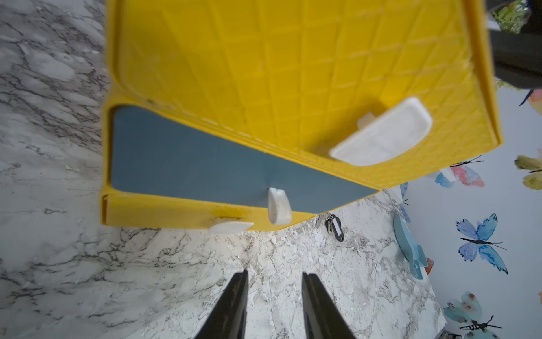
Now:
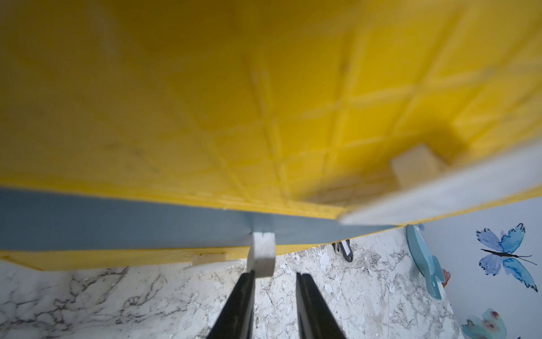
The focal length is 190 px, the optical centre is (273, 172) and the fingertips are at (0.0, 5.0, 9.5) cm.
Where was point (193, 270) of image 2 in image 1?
[211, 232]
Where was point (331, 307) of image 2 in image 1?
[324, 277]
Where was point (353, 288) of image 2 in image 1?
[343, 263]
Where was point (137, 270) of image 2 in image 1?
[168, 229]
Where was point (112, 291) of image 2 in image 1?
[150, 242]
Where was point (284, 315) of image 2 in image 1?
[285, 277]
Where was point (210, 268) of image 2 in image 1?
[225, 231]
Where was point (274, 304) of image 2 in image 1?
[276, 268]
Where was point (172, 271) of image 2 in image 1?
[194, 233]
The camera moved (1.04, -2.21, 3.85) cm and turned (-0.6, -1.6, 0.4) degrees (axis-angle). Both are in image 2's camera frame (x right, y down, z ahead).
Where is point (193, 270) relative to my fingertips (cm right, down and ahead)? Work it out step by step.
Same point in image 1: (211, 232)
Lens distortion: small
Corrected for the turn = (211, 232) rotated by (0.6, 1.6, -0.4) degrees = (217, 230)
Shift in y = 230 - 270 = -40 px
Pixels from centre = 230 - 172 = 58 px
Depth = (focal length · move down - pixels from centre · move ahead) / shift = (190 · (-2.21) - 58 · 3.85) / (-40) = (-419.9 - 223.3) / (-40) = -643.2 / (-40) = 16.1 cm
Right of the camera ≈ -6.8 cm
Down from the camera ≈ 7.8 cm
From the fingertips = (right, down, depth) - fingertips = (-6.8, 7.8, 16.1) - (0.0, 5.0, 9.5) = (-6.8, 2.8, 6.6) cm
Between the fingers? no
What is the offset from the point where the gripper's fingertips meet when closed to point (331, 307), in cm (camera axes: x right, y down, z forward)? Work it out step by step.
Same point in image 1: (324, 277)
Lens distortion: small
Corrected for the turn = (324, 277) rotated by (0.6, 1.6, -0.4) degrees = (330, 275)
Shift in y = 275 - 307 = -32 px
Pixels from centre = 275 - 172 = 103 px
Depth = (focal length · move down - pixels from centre · move ahead) / shift = (190 · (-2.21) - 103 · 3.85) / (-32) = (-419.9 - 396.55) / (-32) = -816.45 / (-32) = 25.5 cm
Right of the camera ≈ 7.7 cm
Down from the camera ≈ 16.9 cm
From the fingertips = (right, down, depth) - fingertips = (7.7, 16.9, 25.5) - (0.0, 5.0, 9.5) = (7.7, 11.9, 16.0) cm
Between the fingers? no
